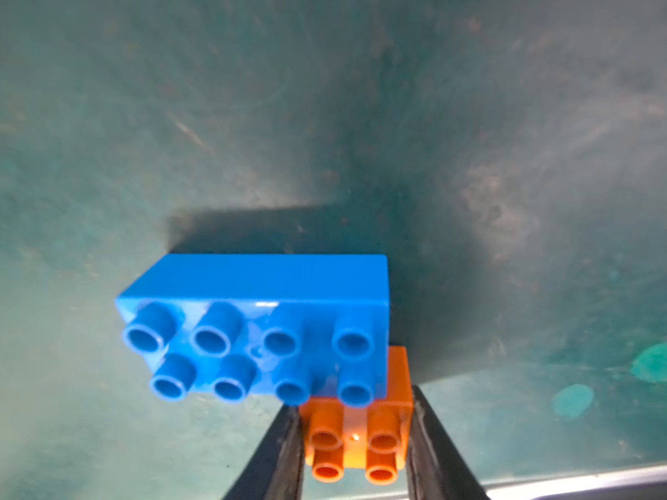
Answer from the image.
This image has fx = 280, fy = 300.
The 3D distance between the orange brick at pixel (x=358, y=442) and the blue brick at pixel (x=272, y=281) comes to 5.4 centimetres.
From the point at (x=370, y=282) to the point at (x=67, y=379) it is 13.8 centimetres.
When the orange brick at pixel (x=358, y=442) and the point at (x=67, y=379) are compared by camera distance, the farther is the point at (x=67, y=379).
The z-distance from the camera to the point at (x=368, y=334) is 6.2 centimetres.
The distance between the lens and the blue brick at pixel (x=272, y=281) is 7.0 centimetres.
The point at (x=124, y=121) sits 6.9 centimetres from the camera.
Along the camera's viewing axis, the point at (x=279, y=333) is 6.7 centimetres out.
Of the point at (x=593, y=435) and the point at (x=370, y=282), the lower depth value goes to the point at (x=370, y=282).
